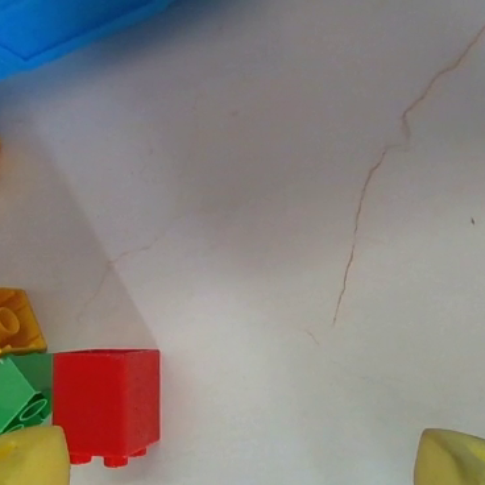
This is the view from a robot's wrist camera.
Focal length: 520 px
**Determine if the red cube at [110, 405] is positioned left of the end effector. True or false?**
true

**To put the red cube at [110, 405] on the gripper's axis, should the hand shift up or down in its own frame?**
down

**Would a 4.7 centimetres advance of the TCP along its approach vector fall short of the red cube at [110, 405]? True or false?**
true

